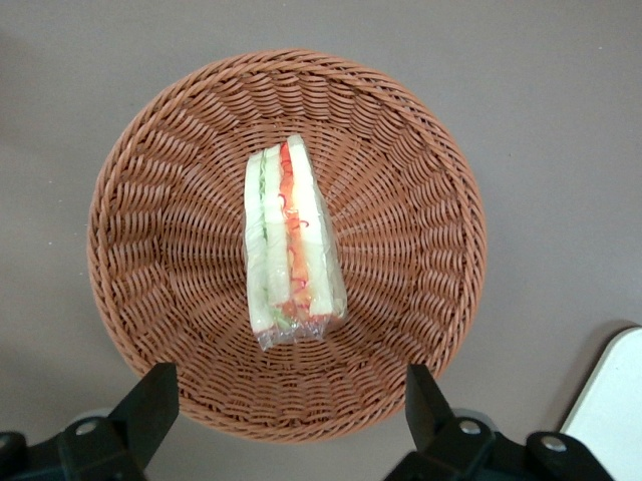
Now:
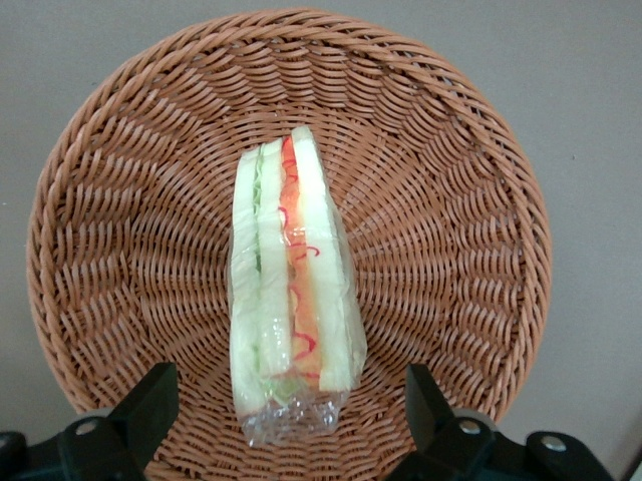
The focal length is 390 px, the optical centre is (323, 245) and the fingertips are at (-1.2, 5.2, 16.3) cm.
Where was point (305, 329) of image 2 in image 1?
[300, 275]
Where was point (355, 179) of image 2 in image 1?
[337, 175]
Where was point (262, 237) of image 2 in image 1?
[267, 215]
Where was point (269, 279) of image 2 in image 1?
[273, 241]
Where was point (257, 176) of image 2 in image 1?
[261, 173]
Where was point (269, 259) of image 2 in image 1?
[272, 229]
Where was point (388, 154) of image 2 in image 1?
[363, 155]
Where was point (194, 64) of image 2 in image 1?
[213, 90]
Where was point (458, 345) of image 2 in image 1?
[422, 304]
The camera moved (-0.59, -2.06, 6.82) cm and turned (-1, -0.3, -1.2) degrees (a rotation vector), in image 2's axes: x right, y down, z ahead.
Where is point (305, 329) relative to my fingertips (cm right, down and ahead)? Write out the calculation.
In image 1: (300, 275)
Lens distortion: small
With the camera's turn undone = (300, 275) rotated by (1, 0.3, 1.2) degrees = (302, 268)
Shift in y = 268 - 329 = -61 px
Pixels from centre = 268 - 245 = 23 px
Depth = (focal length * move down - pixels from centre * move ahead) / shift = (390 * (-2.06) - 23 * 6.82) / (-61) = (-803.4 - 156.86) / (-61) = -960.26 / (-61) = 15.7 cm
Right of the camera = (x - centre x) * depth / focal length = (305 - 323) * 15.7 / 390 = -0.7 cm
Down from the camera = (y - centre y) * depth / focal length = (329 - 245) * 15.7 / 390 = 3.4 cm
From the fingertips = (right, down, depth) - fingertips = (-0.7, 3.4, 15.7) - (-1.2, 5.2, 16.3) = (0.5, -1.8, -0.6) cm
If I closed now, would that point be between the fingertips? no
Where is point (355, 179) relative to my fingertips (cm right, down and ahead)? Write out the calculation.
In image 1: (337, 175)
Lens distortion: small
With the camera's turn undone = (337, 175) rotated by (1, 0.3, 1.2) degrees = (341, 168)
Shift in x = 341 - 355 = -14 px
Pixels from centre = 341 - 323 = 18 px
Depth = (focal length * move right - pixels from centre * move ahead) / shift = (390 * (-0.59) - 18 * 6.82) / (-14) = (-230.1 - 122.76) / (-14) = -352.86 / (-14) = 25.2 cm
Right of the camera = (x - centre x) * depth / focal length = (355 - 323) * 25.2 / 390 = 2.1 cm
Down from the camera = (y - centre y) * depth / focal length = (179 - 245) * 25.2 / 390 = -4.3 cm
From the fingertips = (right, down, depth) - fingertips = (2.1, -4.3, 25.2) - (-1.2, 5.2, 16.3) = (3.3, -9.5, 8.9) cm
If I closed now, would that point be between the fingertips? no
